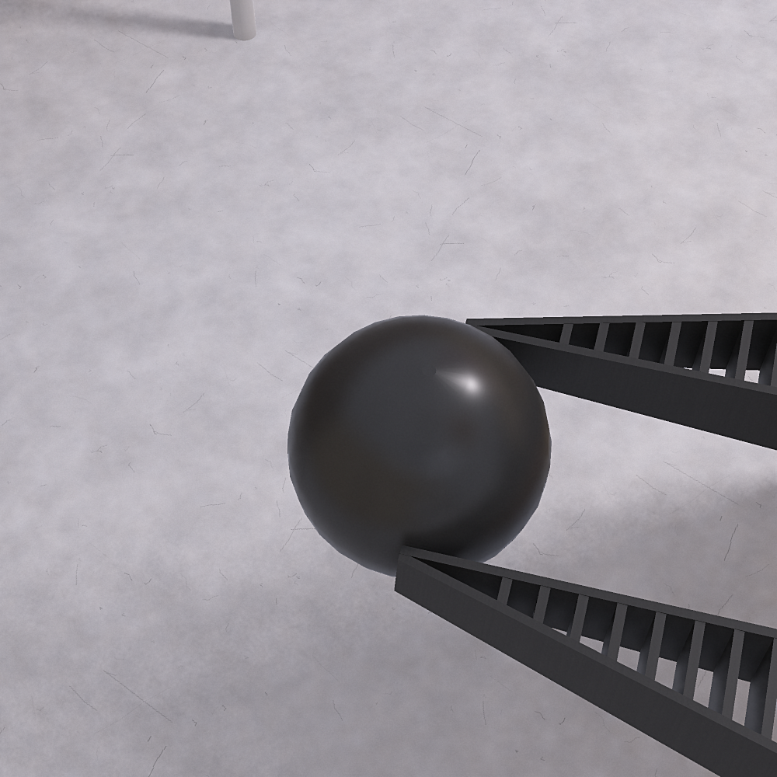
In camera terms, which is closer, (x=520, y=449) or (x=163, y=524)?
(x=520, y=449)

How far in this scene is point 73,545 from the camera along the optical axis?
1.57 metres

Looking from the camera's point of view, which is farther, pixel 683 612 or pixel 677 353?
pixel 677 353

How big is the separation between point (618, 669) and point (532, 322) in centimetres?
10.1

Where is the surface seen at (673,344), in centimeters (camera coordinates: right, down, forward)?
(7.4, -1.1, 44.0)

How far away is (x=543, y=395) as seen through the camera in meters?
1.68

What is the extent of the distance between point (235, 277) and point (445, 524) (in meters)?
1.41

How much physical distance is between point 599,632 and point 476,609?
0.03m

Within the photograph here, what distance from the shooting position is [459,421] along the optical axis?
39.8 centimetres

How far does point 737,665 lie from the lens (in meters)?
0.39

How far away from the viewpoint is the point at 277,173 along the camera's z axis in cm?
188.7

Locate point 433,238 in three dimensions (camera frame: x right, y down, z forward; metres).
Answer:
(0.049, -0.161, 1.818)

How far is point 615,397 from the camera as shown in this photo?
448mm

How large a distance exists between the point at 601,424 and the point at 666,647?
4.114 feet

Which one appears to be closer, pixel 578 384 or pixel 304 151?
pixel 578 384

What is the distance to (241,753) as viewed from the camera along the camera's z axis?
1.44 m

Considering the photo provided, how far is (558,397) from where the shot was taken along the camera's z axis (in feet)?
5.50
